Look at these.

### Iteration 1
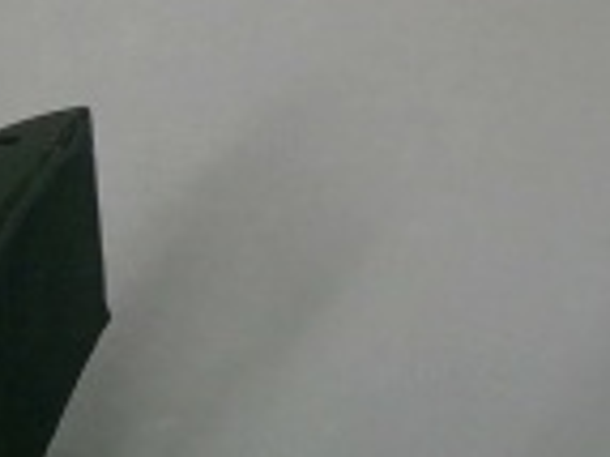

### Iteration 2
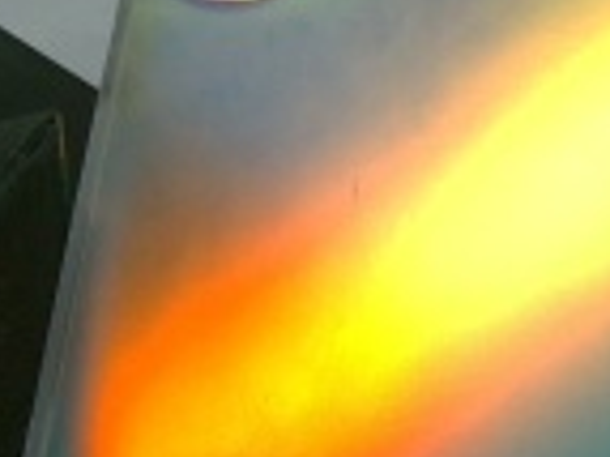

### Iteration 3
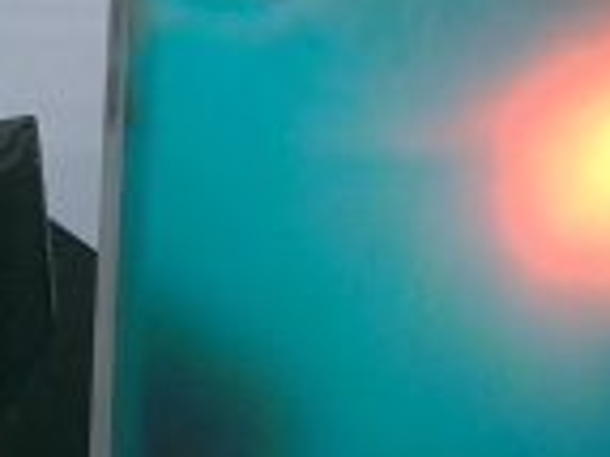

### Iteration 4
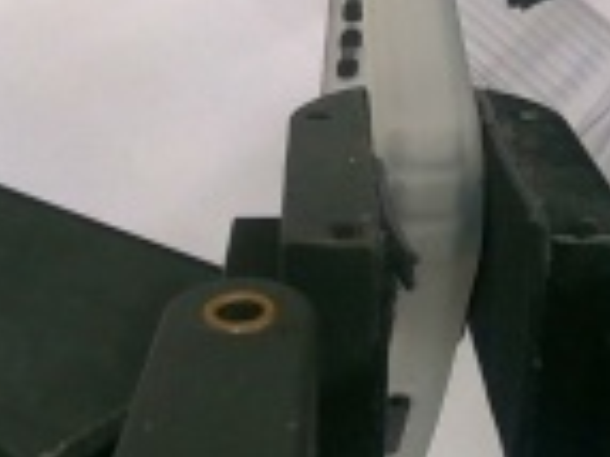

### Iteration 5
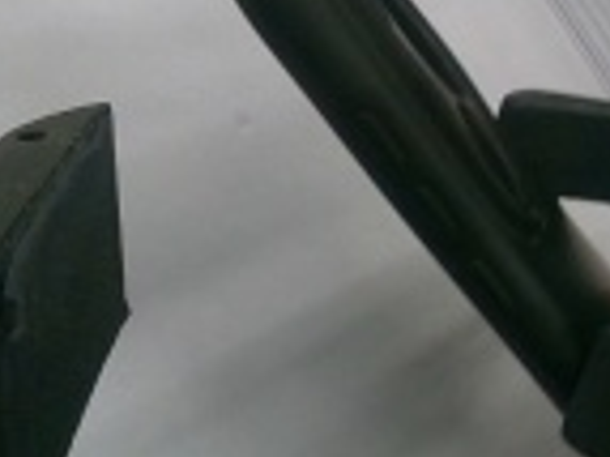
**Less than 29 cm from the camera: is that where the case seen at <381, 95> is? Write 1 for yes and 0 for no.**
1

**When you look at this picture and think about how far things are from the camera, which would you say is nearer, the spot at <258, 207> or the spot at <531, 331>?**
The nearer one is the spot at <531, 331>.

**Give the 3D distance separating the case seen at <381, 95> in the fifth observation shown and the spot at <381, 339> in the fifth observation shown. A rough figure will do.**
About 14 cm.

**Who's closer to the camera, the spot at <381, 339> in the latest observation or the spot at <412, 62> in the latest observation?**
The spot at <412, 62> in the latest observation is nearer the lens.

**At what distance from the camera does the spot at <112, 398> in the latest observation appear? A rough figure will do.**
Maybe 21 cm.

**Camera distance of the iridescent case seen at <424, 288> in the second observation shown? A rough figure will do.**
I'd say 8 cm.

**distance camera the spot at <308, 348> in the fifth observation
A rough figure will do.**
Approximately 24 cm.

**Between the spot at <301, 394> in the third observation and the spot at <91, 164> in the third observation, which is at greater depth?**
Farther: the spot at <91, 164> in the third observation

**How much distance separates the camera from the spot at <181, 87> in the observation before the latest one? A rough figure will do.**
Looks like 30 cm.

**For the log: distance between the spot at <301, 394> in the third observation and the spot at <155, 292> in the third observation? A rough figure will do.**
It's about 2 cm.

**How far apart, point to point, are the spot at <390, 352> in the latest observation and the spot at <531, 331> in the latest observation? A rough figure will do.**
The distance is about 12 cm.

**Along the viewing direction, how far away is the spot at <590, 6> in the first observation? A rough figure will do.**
20 cm from the camera.

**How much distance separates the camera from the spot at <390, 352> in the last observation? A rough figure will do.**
I'd estimate 26 cm.

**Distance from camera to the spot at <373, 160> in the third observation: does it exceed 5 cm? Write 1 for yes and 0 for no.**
1

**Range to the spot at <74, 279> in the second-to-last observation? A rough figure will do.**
That's 24 cm.

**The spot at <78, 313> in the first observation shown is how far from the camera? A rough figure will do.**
About 10 cm.

